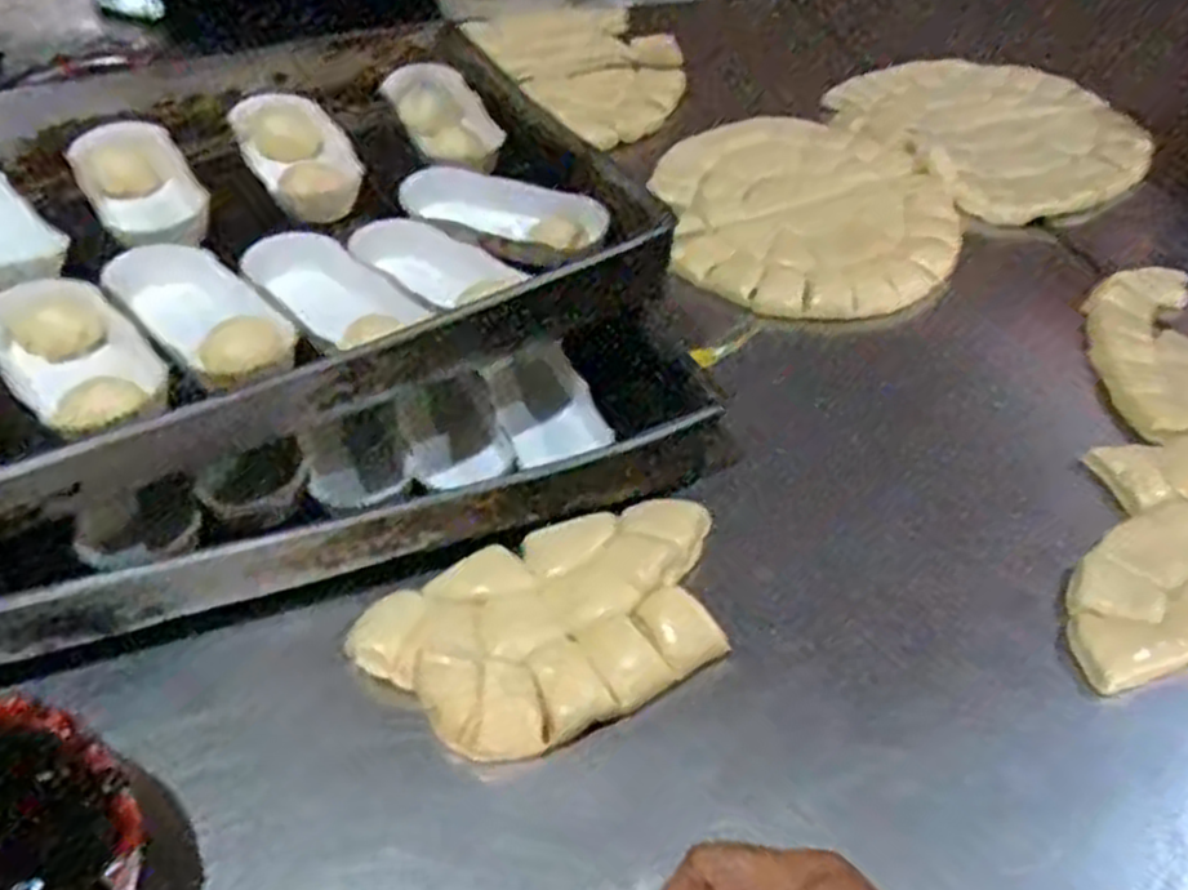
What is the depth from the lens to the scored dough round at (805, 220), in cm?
93.0
